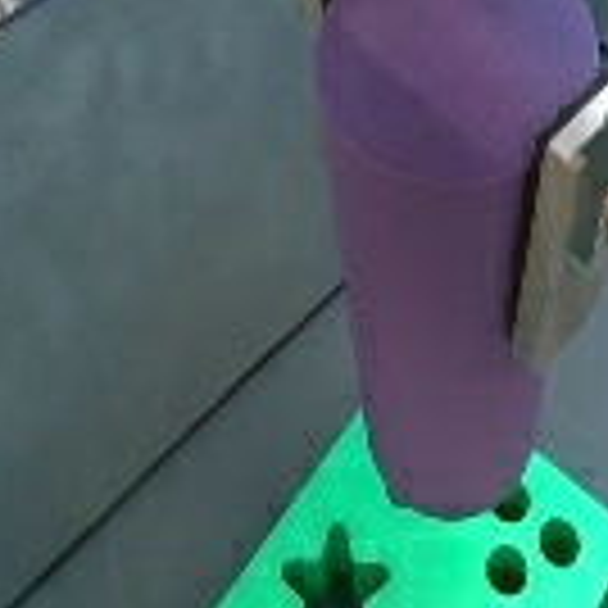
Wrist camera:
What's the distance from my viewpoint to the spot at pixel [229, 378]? ~0.487 m
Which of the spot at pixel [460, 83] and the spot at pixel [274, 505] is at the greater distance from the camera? The spot at pixel [274, 505]
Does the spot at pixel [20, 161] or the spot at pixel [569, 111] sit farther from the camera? The spot at pixel [20, 161]
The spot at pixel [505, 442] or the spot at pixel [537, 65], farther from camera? The spot at pixel [505, 442]
